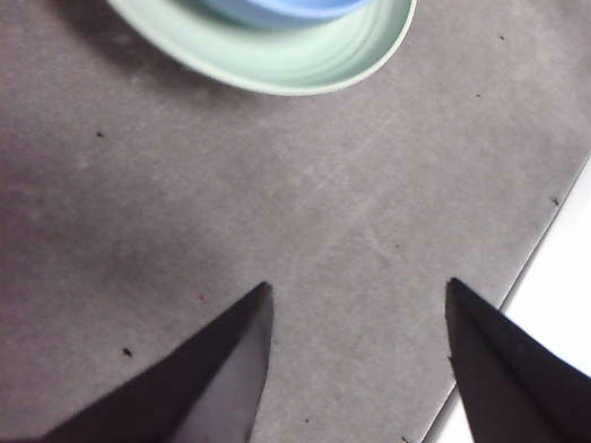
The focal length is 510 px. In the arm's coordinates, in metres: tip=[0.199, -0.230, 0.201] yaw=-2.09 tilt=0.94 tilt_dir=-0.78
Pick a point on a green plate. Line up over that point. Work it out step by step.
Green plate: pixel (323, 58)
Spot straight below the gripper: (251, 395)
Gap right in the image ≈ 0.024 m
Gap up in the image ≈ 0.215 m
Image right, in the arm's axes = (cos(yaw), sin(yaw)) = (cos(-2.09), sin(-2.09)) = (-0.496, -0.868)
Image up, in the arm's axes = (-sin(yaw), cos(yaw)) = (0.868, -0.496)
Move = gap right × image right + gap up × image up = 0.024 × (-0.496, -0.868) + 0.215 × (0.868, -0.496) = (0.175, -0.127) m
Target = tip + move = (0.199, -0.230) + (0.175, -0.127) = (0.374, -0.357) m
Length of the move = √(0.175² + (-0.127)²) = 0.216 m
Lined up to begin with (within 0.02 m)? 0.216 ≥ 0.02, so no
